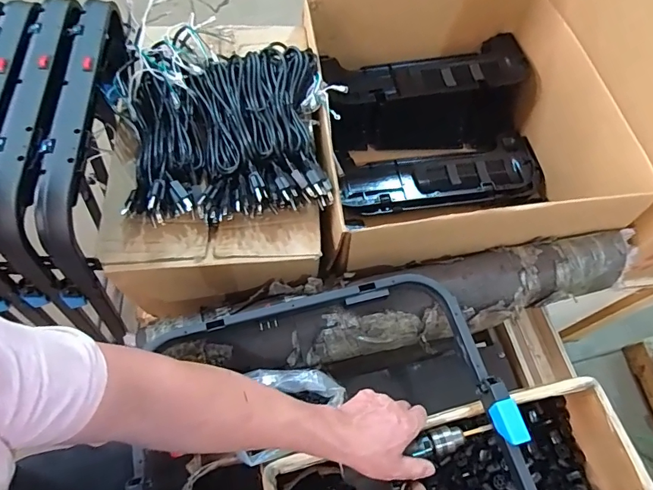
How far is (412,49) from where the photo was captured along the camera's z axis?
1072 mm

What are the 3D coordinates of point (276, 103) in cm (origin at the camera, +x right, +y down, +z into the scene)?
(-8.6, -24.4, 76.2)

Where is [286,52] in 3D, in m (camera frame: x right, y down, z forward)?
(-0.072, -0.353, 0.809)

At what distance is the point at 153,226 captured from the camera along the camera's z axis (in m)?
0.718

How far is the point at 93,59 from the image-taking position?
2.235ft

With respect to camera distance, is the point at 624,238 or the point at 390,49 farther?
the point at 390,49

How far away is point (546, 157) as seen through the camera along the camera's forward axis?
1.042 metres

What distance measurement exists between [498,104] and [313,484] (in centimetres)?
87.6

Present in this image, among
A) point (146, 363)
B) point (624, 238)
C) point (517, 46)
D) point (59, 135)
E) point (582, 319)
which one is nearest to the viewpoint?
point (146, 363)

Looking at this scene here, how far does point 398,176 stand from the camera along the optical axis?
1032mm

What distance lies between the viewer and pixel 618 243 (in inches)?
30.08

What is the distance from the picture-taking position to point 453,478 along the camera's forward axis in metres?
0.716

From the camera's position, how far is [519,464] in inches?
28.24

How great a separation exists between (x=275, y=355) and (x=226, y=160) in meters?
0.333

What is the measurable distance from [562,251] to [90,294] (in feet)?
2.607

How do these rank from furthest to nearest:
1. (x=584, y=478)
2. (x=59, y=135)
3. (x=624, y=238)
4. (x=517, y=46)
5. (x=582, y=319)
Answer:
(x=582, y=319), (x=517, y=46), (x=624, y=238), (x=584, y=478), (x=59, y=135)

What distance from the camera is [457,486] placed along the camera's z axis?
0.713 metres

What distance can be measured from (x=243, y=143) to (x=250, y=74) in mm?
149

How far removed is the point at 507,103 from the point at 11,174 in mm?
969

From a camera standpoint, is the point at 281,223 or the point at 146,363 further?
the point at 281,223

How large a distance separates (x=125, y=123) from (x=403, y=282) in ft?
1.829

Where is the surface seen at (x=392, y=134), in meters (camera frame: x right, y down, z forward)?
(0.157, -0.265, 1.054)
